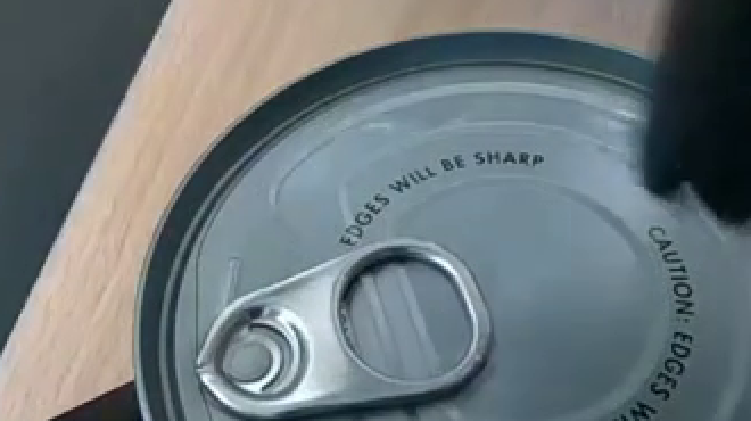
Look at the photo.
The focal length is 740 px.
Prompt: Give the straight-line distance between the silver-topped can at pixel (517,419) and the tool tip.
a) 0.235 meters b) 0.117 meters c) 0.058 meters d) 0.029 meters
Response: d) 0.029 meters

